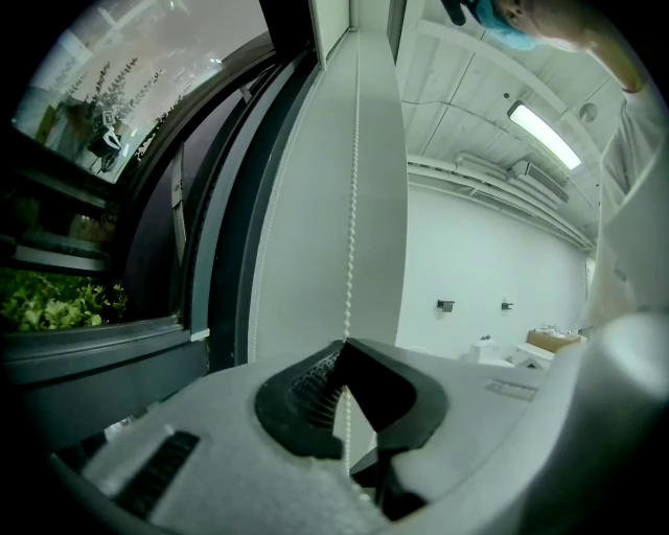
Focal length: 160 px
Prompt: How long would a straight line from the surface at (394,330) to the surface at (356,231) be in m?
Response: Estimated: 0.156 m.

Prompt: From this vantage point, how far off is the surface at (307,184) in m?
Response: It's roughly 0.241 m from the lens.

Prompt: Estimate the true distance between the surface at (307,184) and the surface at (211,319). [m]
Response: About 0.259 m apart.

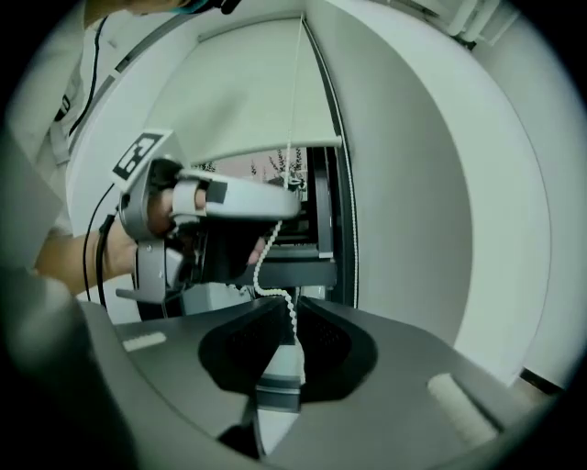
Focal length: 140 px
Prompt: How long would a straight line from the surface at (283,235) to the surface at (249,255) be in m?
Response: Estimated: 0.560 m.

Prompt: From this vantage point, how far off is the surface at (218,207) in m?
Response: It's roughly 0.091 m from the lens.

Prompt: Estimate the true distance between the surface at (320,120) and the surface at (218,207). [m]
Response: About 0.309 m apart.

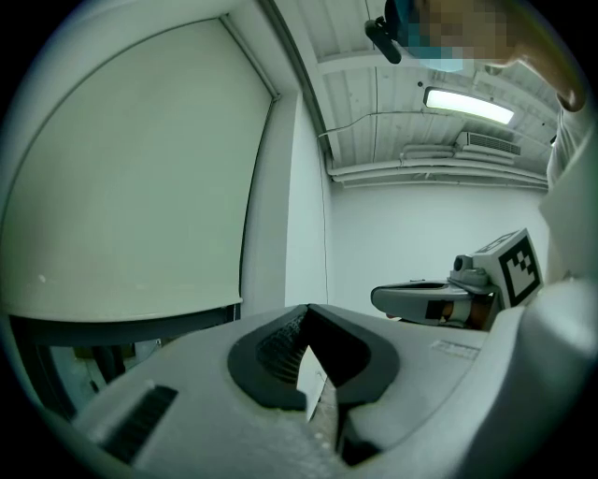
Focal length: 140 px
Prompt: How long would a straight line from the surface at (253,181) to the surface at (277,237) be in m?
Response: Estimated: 0.344 m.

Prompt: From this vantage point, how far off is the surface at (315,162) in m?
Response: It's roughly 1.116 m from the lens.

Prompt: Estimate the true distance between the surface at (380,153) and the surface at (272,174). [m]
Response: About 1.780 m apart.

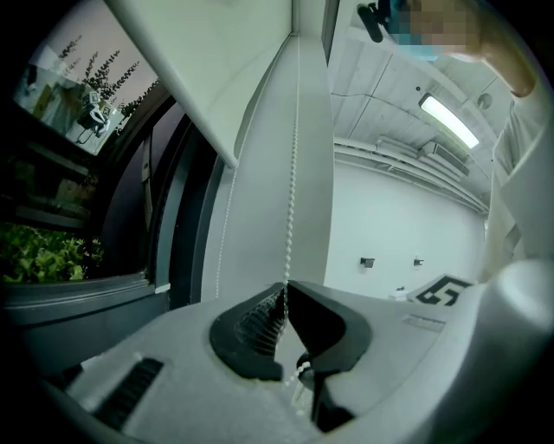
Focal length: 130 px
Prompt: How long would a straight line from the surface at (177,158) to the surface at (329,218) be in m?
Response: Estimated: 0.283 m.

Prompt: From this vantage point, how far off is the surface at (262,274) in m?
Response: It's roughly 0.222 m from the lens.

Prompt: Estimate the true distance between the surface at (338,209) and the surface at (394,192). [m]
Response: About 1.079 m apart.

